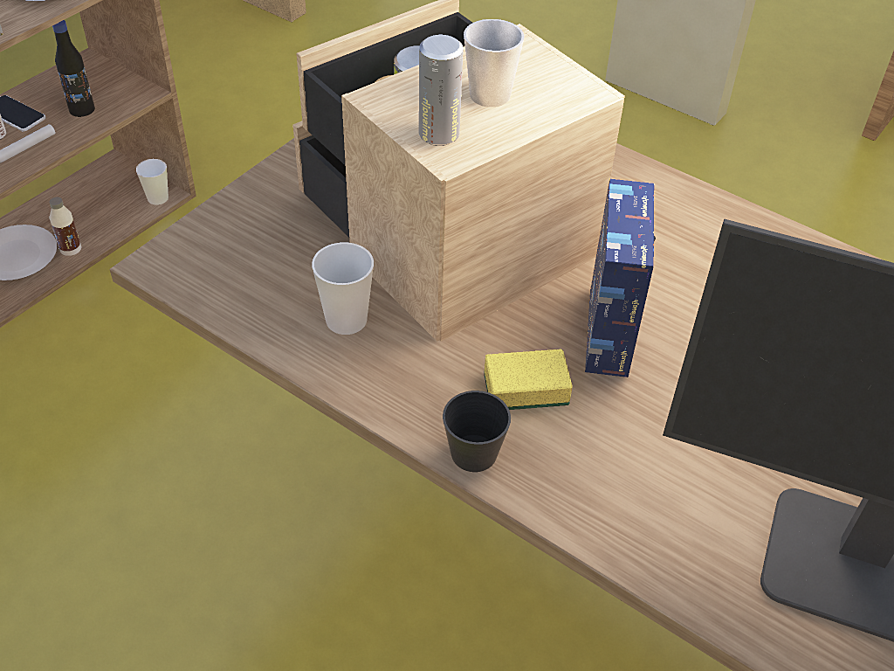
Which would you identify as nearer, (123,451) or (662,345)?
(662,345)

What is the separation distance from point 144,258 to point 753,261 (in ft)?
3.200

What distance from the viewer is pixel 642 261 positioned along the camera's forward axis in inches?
53.27

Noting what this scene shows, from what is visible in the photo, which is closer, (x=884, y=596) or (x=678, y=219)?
(x=884, y=596)

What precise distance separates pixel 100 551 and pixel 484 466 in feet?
3.526

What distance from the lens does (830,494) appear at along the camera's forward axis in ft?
4.526

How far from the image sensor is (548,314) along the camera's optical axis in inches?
62.48

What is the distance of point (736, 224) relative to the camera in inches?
40.16

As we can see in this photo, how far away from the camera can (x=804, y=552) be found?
1.309 metres

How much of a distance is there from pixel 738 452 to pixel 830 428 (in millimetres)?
117

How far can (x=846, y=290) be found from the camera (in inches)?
40.22

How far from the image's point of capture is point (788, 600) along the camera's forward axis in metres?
1.264

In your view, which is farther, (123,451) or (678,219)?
(123,451)

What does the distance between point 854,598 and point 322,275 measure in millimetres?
810

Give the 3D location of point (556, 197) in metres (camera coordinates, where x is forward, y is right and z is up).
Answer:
(1.504, 0.154, 0.193)

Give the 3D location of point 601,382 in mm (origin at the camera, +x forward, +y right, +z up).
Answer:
(1499, 216, -65)

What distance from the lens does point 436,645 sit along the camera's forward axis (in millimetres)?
2004
